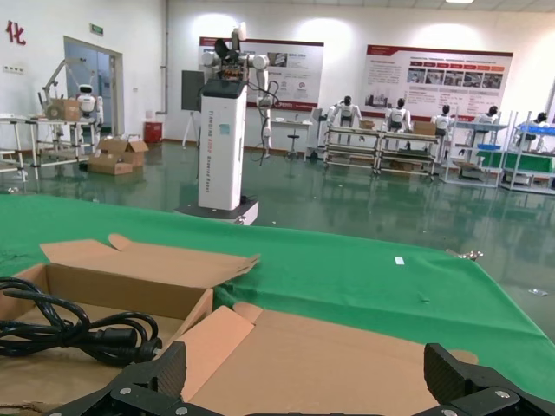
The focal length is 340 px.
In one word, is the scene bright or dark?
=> Bright
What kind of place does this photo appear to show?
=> An indoor robotics workshop or lab
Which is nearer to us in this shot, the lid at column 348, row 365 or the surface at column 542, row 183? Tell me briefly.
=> The lid at column 348, row 365 is nearer the lens.
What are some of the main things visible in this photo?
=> An open cardboard box, a black cable, a green cloth, several robots, workbenches and wall posters are visible.
